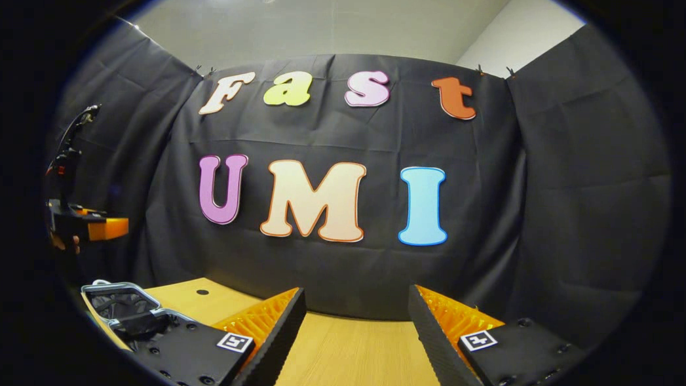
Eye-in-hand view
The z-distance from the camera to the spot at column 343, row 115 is 81 cm.
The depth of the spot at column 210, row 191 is 77 cm.
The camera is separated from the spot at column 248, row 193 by 75 cm.
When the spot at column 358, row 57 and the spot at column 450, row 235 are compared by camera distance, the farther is the spot at column 358, row 57.
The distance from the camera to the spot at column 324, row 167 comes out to 76 cm.
